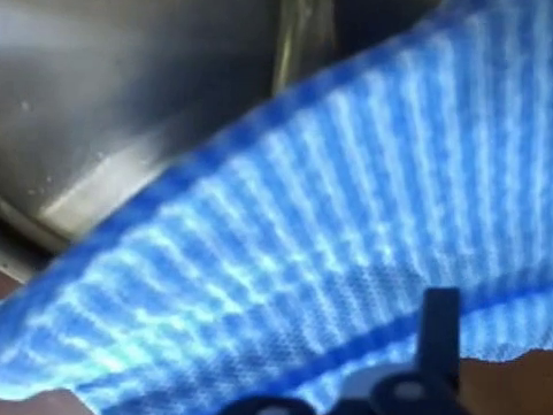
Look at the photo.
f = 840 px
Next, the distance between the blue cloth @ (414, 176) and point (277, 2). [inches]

2.8 in.

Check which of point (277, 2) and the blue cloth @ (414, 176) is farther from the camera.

Point (277, 2).

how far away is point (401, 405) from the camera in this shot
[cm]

11.7 cm.

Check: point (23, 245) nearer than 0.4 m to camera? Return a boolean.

True

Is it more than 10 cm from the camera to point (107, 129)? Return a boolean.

True

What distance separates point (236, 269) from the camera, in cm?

16.2 cm.

